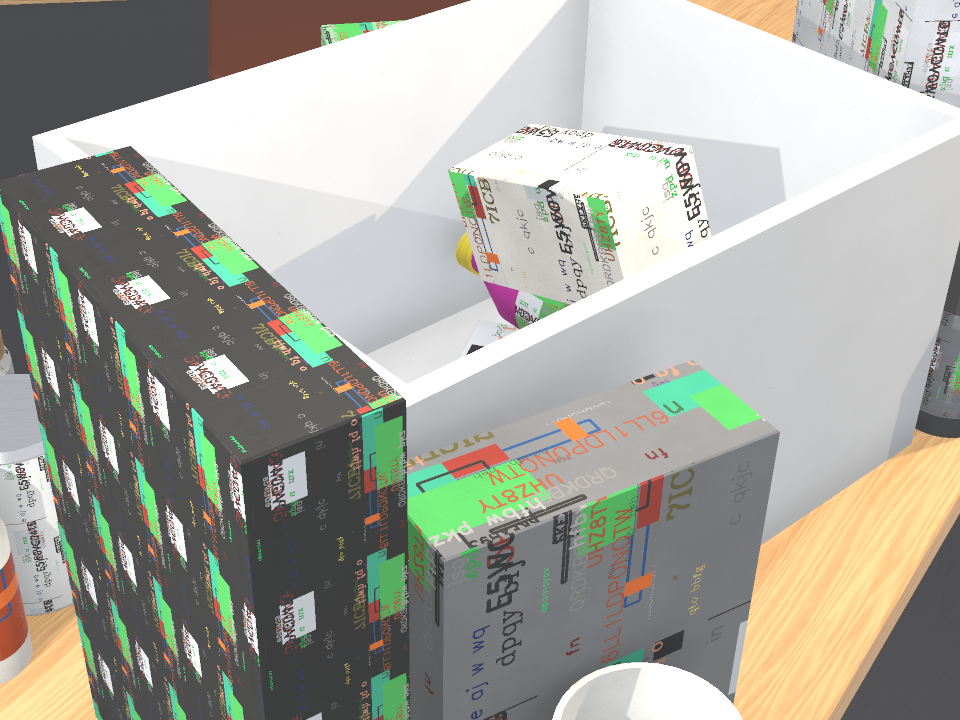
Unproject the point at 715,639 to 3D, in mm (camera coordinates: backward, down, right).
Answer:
(-646, 122, 103)

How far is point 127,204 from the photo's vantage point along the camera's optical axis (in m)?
0.540

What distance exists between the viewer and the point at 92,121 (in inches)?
30.11

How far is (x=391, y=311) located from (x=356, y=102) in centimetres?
15.9

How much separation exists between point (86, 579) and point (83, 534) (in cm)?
3.3

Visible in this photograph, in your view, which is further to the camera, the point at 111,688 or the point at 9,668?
the point at 9,668

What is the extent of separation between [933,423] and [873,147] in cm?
18.8

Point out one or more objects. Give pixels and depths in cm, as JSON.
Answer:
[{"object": "box", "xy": [577, 209], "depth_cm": 79.2}]

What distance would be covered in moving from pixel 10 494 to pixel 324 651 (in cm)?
30.4

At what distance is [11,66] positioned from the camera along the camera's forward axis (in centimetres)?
330.4

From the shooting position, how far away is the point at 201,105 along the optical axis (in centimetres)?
79.6

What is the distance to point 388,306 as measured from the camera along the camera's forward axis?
0.969 meters

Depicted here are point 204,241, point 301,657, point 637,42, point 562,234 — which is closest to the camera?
point 301,657

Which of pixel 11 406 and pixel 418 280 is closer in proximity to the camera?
pixel 11 406

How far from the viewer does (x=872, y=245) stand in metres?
0.762

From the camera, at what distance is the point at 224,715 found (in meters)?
0.522

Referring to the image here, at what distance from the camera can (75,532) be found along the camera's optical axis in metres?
0.627

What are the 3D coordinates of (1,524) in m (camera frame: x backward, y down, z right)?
(-0.710, 0.079, -0.230)
